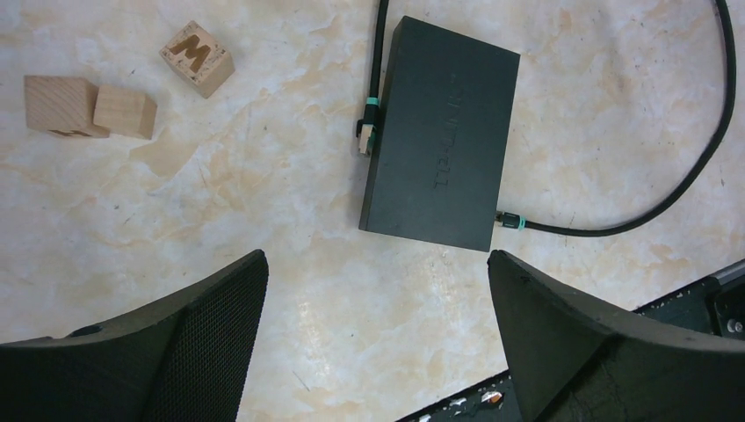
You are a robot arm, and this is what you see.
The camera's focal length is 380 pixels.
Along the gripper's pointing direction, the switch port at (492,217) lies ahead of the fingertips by 10.3 cm.
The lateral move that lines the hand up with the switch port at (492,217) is 8.7 cm right.
